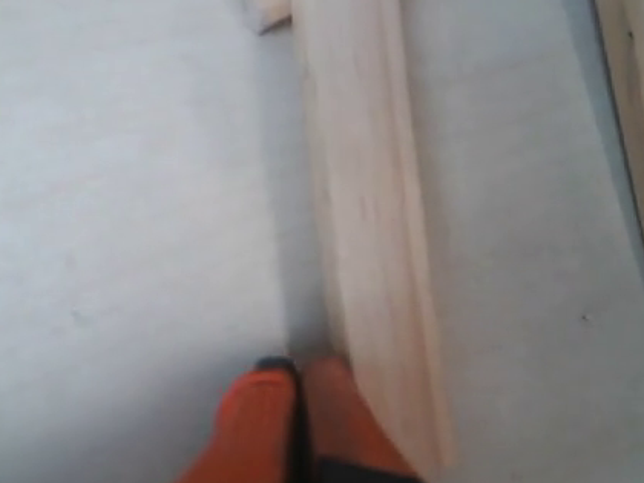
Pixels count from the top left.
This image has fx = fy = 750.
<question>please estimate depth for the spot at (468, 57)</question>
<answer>0.147m</answer>
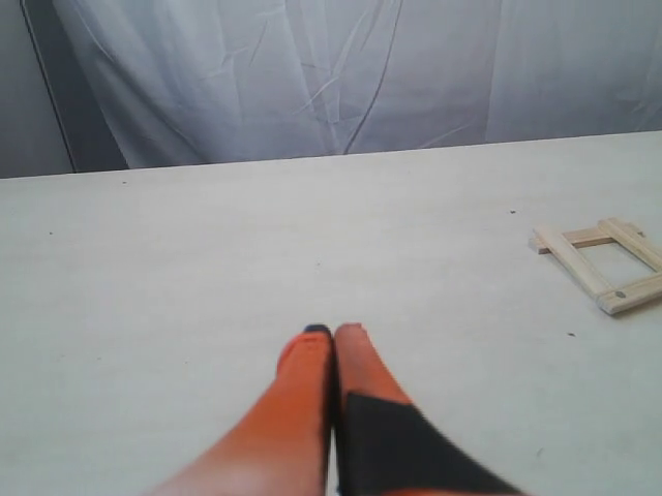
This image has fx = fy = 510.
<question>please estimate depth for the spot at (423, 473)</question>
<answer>0.063m</answer>
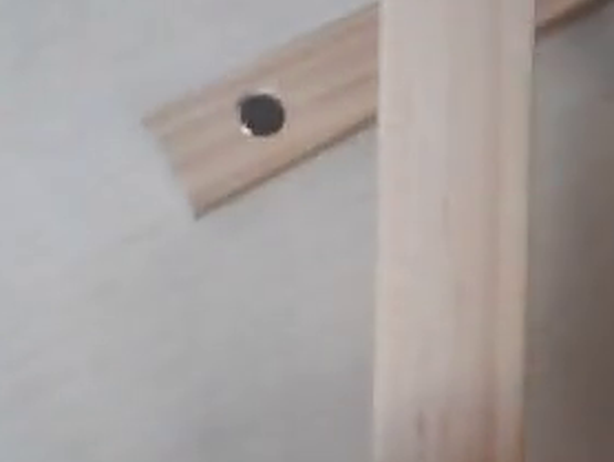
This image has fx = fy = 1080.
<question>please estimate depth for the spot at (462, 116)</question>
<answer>0.111m</answer>
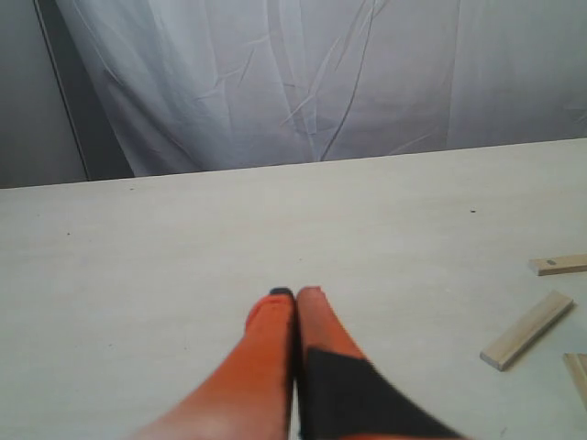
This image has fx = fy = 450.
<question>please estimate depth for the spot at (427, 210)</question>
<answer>0.554m</answer>
